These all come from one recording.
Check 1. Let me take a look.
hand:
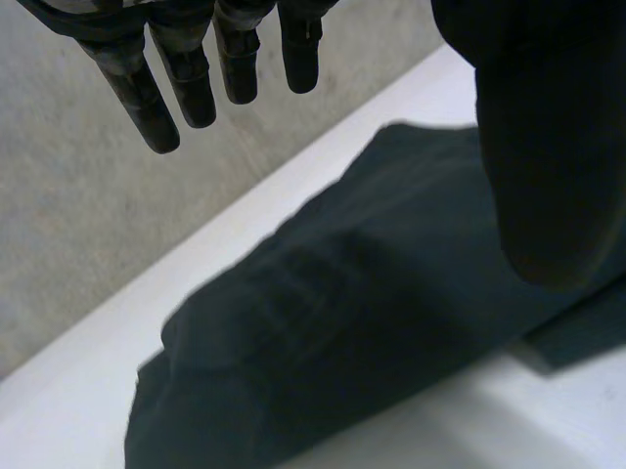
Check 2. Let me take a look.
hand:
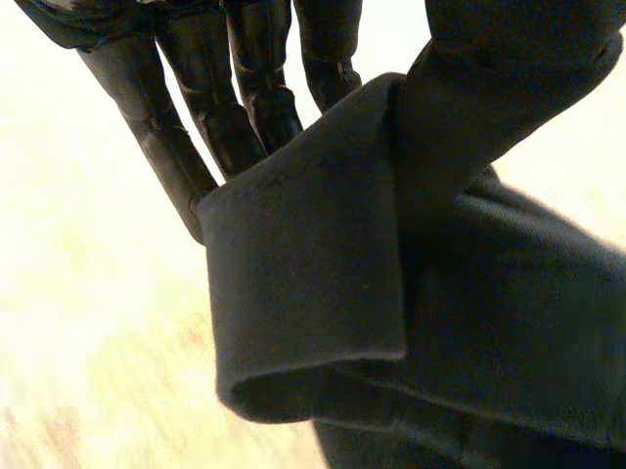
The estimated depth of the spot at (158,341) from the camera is fifty-three centimetres.
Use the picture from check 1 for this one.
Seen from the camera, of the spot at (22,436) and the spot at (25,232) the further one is the spot at (25,232).
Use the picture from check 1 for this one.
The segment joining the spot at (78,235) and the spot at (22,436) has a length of twenty-nine centimetres.
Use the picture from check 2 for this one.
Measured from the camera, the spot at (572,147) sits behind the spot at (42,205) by seventeen centimetres.
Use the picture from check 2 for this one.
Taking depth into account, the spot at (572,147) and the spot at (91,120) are eighty-two centimetres apart.
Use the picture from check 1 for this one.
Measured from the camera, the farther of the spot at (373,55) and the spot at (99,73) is the spot at (373,55).
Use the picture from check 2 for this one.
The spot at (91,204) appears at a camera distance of fifty-five centimetres.
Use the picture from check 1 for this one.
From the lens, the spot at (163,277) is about fifty-six centimetres away.
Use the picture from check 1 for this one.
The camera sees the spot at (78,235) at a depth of fifty-nine centimetres.
